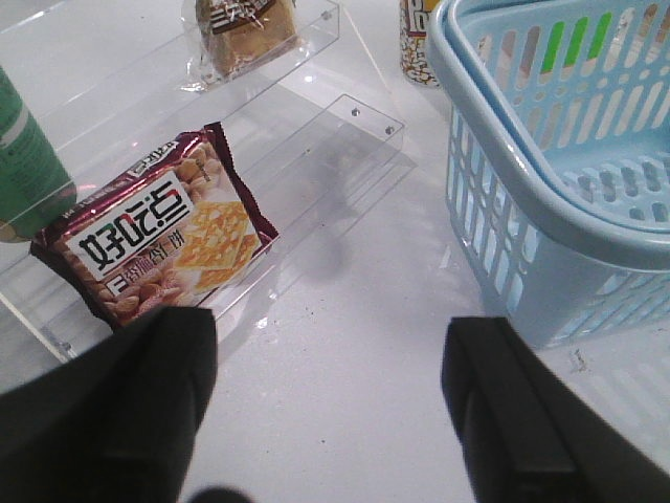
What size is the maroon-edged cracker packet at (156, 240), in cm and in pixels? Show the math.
True span ≈ 13.6 cm
Endpoints: (79, 293), (243, 183)
Span in pixels = sqrt((243 - 79)^2 + (293 - 183)^2) = 197 px
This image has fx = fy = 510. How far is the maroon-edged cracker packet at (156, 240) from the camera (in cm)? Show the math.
Depth = focal length * true span / span in pixels = 510 * 13.6 / 197 = 35.2 cm
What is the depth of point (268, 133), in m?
0.54
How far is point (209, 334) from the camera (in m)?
0.11
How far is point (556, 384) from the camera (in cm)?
8.8
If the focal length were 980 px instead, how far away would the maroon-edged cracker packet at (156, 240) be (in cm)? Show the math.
Depth = focal length * true span / span in pixels = 980 * 13.6 / 197 = 67.7 cm
